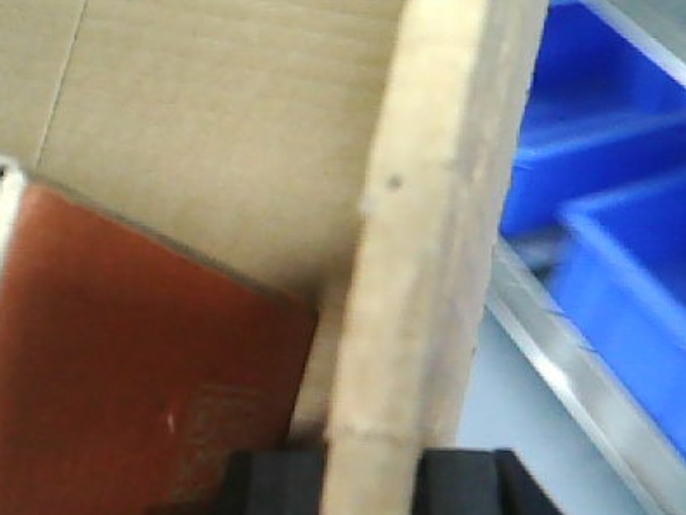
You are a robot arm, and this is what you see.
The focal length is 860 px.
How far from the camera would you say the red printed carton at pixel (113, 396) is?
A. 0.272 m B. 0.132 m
B
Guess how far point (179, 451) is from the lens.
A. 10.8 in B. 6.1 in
B
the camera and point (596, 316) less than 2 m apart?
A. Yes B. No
A
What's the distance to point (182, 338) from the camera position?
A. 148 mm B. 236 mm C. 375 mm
A
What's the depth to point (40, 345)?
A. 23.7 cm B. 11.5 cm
B
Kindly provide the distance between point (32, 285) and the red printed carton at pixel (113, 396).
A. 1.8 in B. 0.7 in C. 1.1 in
C
